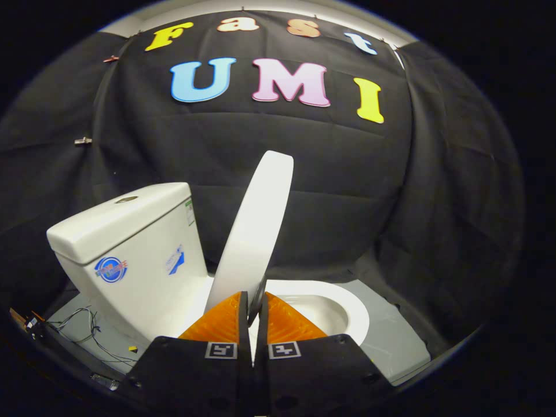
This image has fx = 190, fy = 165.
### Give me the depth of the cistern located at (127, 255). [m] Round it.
0.19 m.

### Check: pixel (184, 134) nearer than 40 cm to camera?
No.

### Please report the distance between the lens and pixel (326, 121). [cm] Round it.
72 cm.

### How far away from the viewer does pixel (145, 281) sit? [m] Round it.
0.22 m.

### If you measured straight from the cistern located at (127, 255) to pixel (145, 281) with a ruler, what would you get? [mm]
64 mm.

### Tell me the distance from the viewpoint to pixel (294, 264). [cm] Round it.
94 cm.

